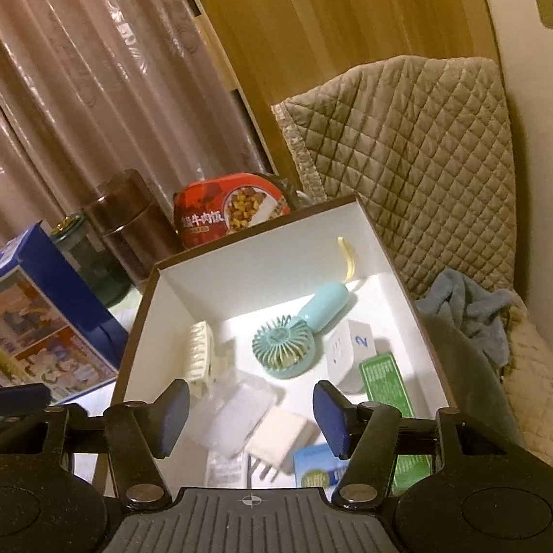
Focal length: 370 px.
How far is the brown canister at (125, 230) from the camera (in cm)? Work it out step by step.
Real size ≈ 10.2 cm
Endpoints: (106, 244), (160, 206)
Apparent size = √((160 − 106)² + (244 − 206)²) = 66 px
Depth = focal length × real size / apparent size = 370 × 10.2 / 66 = 57.2 cm
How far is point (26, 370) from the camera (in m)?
0.433
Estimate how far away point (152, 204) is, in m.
0.531
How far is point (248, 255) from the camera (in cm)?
40.6
